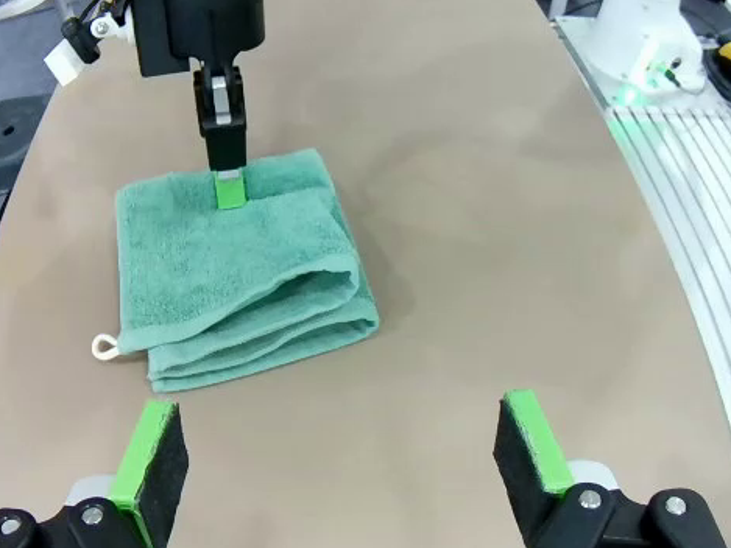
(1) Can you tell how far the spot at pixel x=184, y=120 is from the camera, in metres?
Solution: It's about 0.527 m away.
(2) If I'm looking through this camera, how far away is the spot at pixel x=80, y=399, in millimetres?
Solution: About 365 mm from the camera.
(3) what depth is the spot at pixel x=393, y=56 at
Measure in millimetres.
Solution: It's 584 mm away.
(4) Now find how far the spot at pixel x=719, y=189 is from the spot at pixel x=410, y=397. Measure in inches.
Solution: approx 23.0 in
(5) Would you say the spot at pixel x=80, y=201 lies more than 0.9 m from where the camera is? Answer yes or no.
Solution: no
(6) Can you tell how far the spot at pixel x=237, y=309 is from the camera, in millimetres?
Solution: 367 mm.
